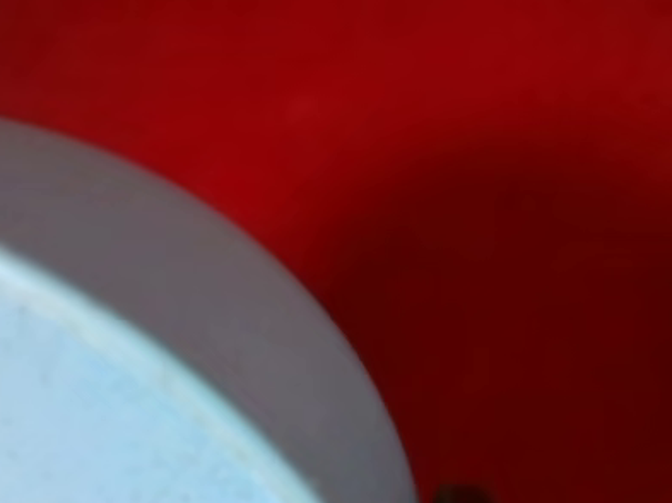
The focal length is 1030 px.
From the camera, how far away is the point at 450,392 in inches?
10.49

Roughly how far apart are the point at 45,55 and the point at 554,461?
163 millimetres

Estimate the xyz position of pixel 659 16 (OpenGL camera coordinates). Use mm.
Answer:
(77, 56, -247)

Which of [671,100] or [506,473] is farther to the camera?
[506,473]

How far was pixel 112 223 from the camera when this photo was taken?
0.090 meters

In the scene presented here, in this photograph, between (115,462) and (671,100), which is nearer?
(115,462)

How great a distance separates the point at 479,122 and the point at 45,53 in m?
0.104

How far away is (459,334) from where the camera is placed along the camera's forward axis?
10.37 inches

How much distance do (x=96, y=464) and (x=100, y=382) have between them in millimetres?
11

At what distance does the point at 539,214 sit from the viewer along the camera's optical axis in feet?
0.843

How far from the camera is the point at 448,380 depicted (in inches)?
10.47

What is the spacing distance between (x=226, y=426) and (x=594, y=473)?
21.4cm

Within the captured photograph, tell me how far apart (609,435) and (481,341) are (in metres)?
0.044

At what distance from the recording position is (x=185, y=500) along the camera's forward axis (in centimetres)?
12.6

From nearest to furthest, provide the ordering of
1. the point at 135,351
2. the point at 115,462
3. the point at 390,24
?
the point at 135,351 → the point at 115,462 → the point at 390,24

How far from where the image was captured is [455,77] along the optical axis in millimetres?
250

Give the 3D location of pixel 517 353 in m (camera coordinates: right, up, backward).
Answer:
(0.047, -0.026, -0.264)

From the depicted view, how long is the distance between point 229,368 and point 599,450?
0.686ft

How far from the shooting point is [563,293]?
0.857 feet

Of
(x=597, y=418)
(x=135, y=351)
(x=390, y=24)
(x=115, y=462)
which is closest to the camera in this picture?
(x=135, y=351)

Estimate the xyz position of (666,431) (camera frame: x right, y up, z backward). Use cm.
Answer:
(8.8, -4.8, -26.9)

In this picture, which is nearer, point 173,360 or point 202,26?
point 173,360

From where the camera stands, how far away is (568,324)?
0.863 ft
